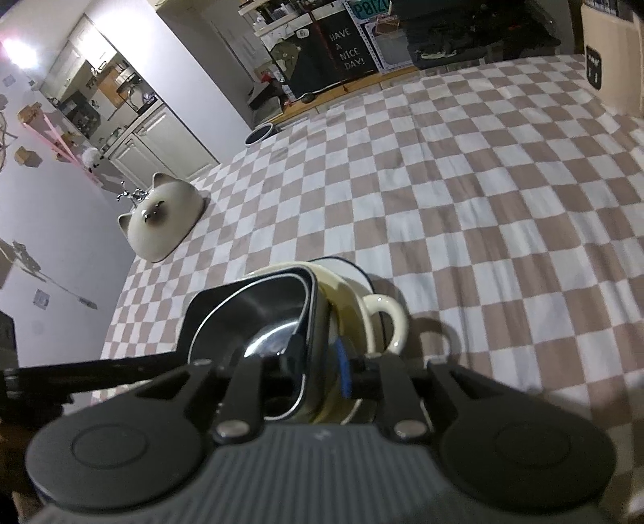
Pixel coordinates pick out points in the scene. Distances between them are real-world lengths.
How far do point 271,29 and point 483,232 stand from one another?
79.79 inches

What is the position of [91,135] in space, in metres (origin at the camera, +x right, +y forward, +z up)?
(-2.581, 2.328, 1.533)

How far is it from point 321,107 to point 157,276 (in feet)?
6.047

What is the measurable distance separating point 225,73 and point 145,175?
4.159 ft

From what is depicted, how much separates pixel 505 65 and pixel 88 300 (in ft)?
4.469

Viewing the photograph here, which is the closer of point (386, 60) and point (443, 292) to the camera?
point (443, 292)

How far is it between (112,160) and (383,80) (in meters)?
2.476

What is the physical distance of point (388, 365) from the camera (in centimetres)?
9.2

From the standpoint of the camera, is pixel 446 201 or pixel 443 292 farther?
pixel 446 201

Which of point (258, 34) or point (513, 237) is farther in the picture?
point (258, 34)

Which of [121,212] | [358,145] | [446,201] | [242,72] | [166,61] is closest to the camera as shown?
[446,201]

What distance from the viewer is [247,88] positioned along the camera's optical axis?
204.6 centimetres

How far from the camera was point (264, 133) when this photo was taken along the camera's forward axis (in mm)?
1936

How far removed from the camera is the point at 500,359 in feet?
0.637

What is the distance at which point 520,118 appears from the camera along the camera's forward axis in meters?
0.303

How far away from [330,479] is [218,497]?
0.065ft

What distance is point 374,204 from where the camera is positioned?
1.123 feet

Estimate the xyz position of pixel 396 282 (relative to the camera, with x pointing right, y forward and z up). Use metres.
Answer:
(0.069, 0.275, -0.009)

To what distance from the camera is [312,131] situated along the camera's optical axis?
1.667 feet

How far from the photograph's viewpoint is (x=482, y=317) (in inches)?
8.62

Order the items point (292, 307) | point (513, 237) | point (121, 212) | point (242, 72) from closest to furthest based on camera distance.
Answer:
point (292, 307) < point (513, 237) < point (121, 212) < point (242, 72)

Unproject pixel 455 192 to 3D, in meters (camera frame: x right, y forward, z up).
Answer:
(0.144, 0.296, 0.087)

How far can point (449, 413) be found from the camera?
0.065 metres
